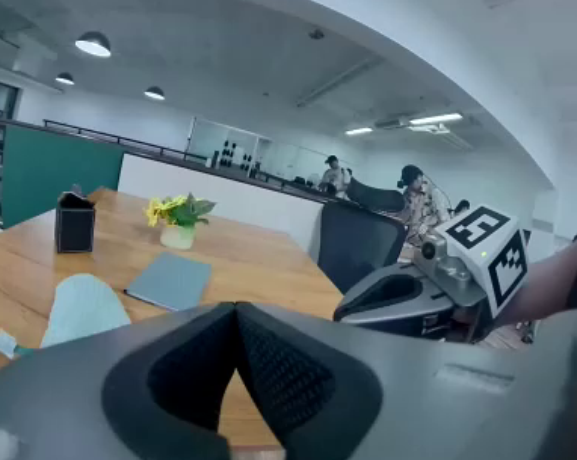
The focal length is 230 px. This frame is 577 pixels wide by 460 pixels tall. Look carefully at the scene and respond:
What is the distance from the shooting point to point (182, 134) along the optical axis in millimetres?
4672

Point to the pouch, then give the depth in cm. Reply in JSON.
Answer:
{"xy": [85, 309], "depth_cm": 24.8}

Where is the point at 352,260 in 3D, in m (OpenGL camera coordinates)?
(0.357, -0.171, -1.299)

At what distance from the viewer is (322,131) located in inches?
209.39

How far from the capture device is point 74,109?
3.413 metres

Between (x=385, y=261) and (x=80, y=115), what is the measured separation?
6497mm

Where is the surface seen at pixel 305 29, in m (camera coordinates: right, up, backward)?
(0.397, 2.859, -2.574)

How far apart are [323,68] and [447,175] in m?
3.254

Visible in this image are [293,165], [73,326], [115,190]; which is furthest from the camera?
[293,165]

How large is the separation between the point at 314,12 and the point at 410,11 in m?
0.788

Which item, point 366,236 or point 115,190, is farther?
point 366,236

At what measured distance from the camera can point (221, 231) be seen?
928 mm

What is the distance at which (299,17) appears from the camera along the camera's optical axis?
1112 mm

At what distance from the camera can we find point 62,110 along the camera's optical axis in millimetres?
3297

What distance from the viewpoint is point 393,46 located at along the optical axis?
122.3 centimetres

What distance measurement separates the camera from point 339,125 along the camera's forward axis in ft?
17.584

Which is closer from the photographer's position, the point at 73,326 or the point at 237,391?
the point at 73,326

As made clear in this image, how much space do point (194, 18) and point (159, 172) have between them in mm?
3380
